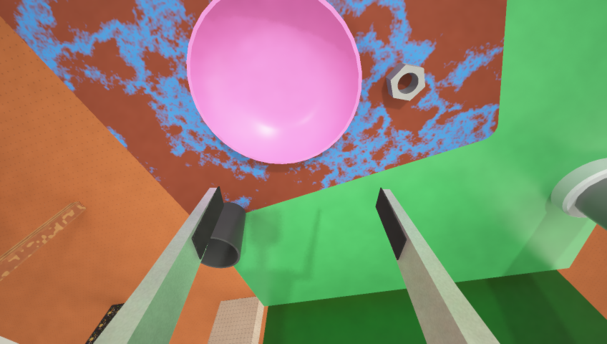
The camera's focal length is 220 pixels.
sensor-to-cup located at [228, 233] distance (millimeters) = 288
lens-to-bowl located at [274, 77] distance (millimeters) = 237
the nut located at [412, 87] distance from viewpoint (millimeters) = 235
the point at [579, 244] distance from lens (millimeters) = 383
